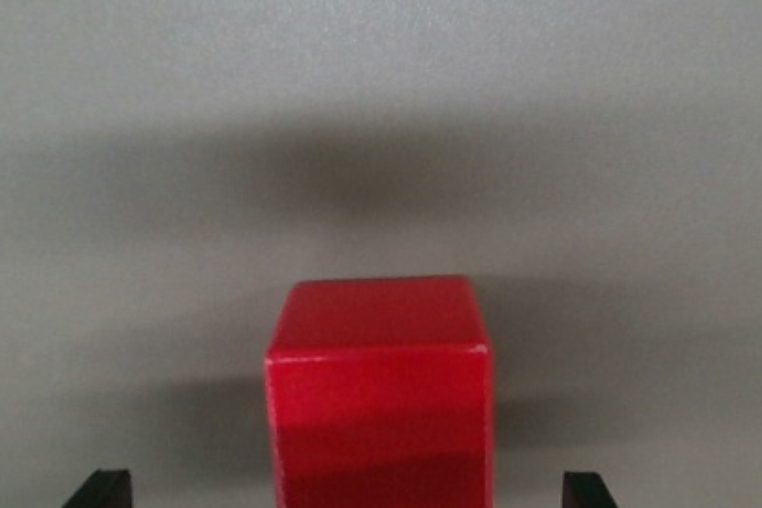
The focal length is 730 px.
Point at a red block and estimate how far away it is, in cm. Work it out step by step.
Pixel: (379, 375)
Edge pixels: (270, 414), (490, 406)
Apparent size = √((490 − 270)² + (414 − 406)²) = 220 px
Real size ≈ 4.8 cm
Distance from the camera = focal length × real size ÷ apparent size = 730 × 4.8 ÷ 220 = 15.9 cm
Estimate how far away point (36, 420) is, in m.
0.209
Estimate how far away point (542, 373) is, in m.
0.208
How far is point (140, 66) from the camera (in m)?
0.188
